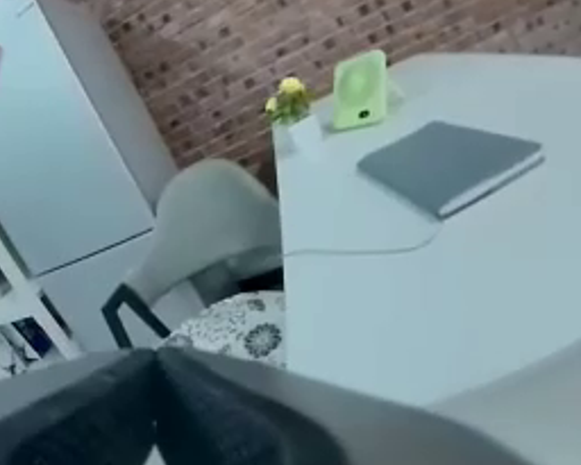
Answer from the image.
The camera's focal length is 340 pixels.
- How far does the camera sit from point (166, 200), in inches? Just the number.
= 36.8
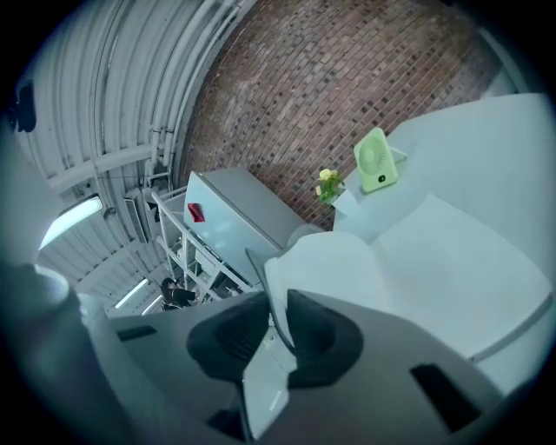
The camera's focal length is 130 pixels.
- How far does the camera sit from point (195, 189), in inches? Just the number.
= 31.5
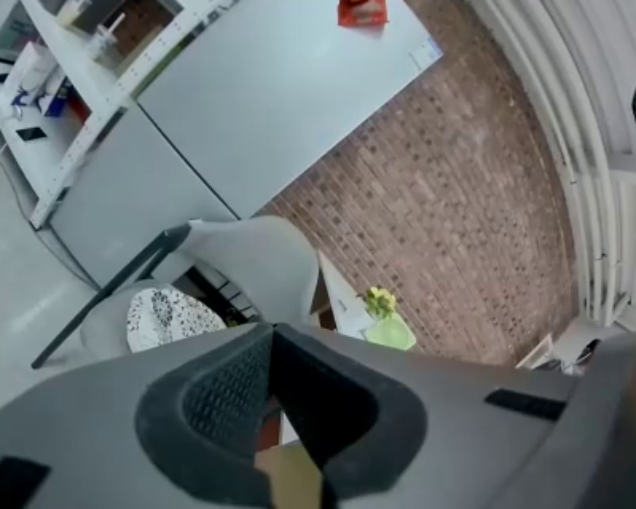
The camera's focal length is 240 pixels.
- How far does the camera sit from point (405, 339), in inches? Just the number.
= 34.5
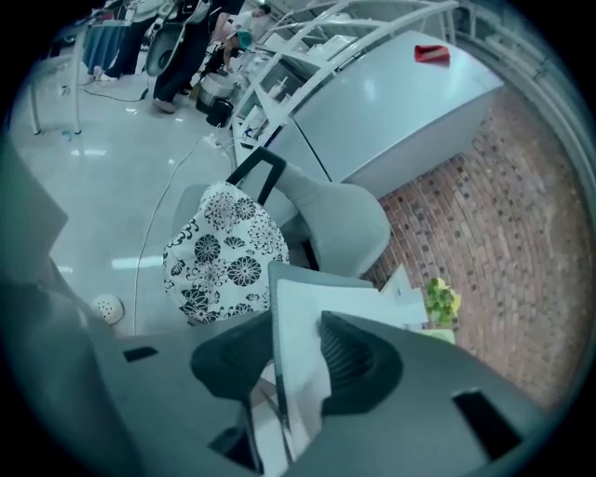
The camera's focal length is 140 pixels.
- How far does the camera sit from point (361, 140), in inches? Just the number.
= 17.2
